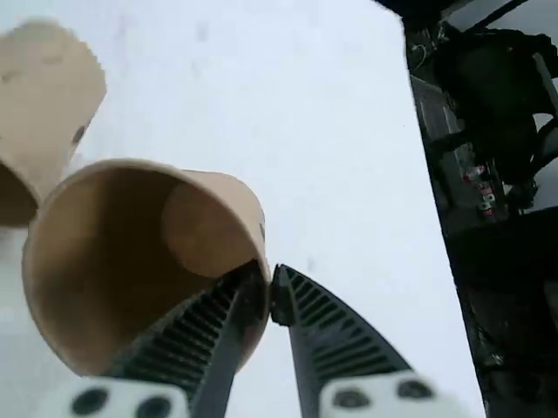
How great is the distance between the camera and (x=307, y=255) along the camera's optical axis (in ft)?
1.083

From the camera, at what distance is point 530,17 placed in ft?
6.000

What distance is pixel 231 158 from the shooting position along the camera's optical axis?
0.311m

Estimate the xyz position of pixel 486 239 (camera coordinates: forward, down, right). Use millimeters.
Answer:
(1658, 128, 829)

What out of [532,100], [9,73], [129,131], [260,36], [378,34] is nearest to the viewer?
[9,73]

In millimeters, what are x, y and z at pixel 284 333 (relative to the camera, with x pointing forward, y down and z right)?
(300, 95, -3)

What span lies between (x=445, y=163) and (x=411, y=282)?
177.6 centimetres

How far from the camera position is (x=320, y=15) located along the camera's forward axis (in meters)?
0.442

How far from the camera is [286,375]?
0.290m

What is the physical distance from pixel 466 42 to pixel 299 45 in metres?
1.643

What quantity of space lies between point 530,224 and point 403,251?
1.374 m

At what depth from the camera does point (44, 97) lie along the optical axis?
0.177 m

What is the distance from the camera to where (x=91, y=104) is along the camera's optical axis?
208mm

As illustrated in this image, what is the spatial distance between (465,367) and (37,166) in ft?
1.406

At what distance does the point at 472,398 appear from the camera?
410 millimetres

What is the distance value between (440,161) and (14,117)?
204.5cm

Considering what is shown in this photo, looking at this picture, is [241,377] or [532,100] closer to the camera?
[241,377]

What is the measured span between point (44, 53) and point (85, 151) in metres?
0.071

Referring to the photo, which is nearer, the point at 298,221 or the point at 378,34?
the point at 298,221

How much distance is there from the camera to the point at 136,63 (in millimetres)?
283

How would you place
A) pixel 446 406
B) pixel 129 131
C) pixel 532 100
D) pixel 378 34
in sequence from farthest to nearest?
pixel 532 100
pixel 378 34
pixel 129 131
pixel 446 406

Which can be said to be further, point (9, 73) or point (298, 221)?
point (298, 221)

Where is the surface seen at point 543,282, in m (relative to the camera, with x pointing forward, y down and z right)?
(1.535, 0.285, 0.993)
